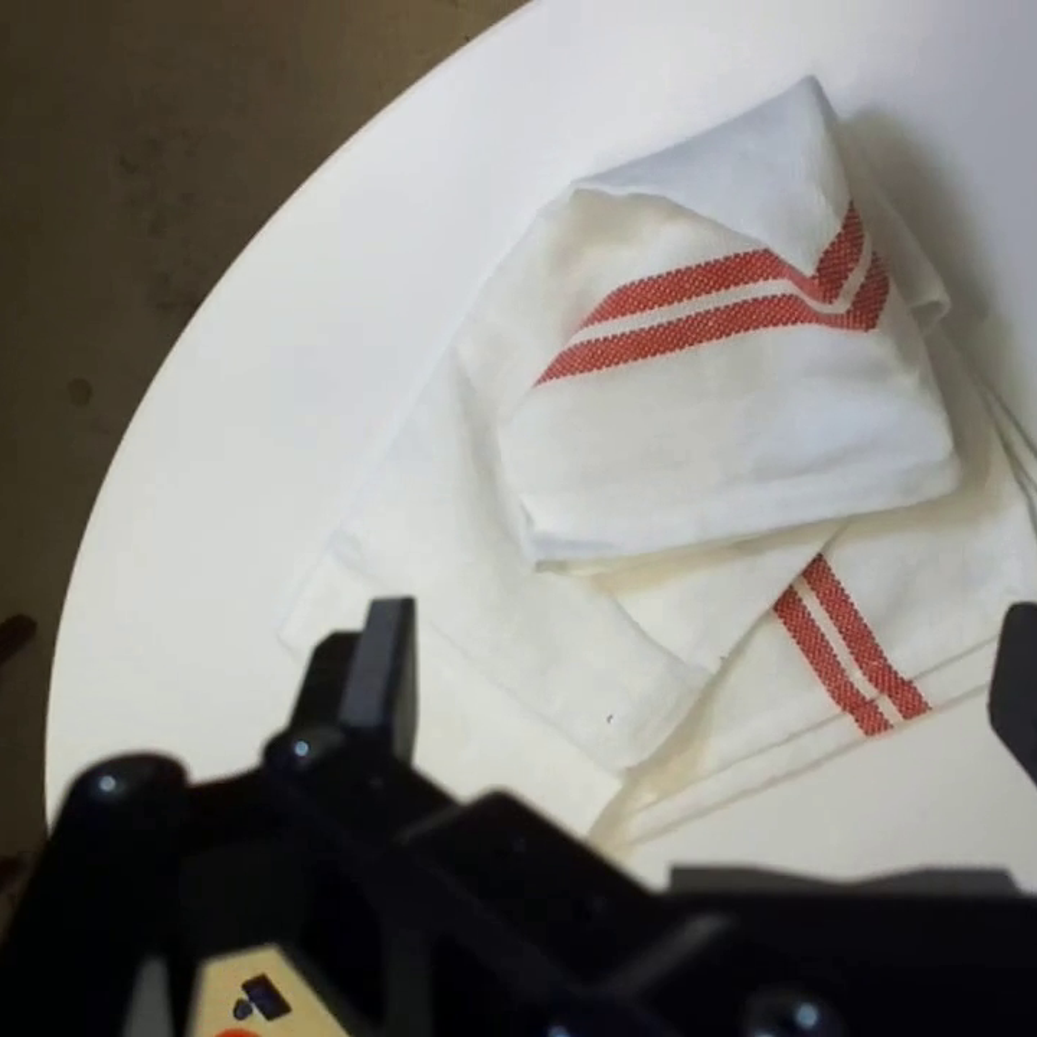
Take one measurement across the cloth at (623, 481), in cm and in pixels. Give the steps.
Actual size ≈ 21.0 cm
Edges: (504, 260), (781, 772)
Size in pixels = √((781 − 504)² + (772 − 260)²) = 582 px
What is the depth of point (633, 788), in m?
0.410
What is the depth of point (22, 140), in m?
1.376
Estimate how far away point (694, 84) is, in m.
0.334
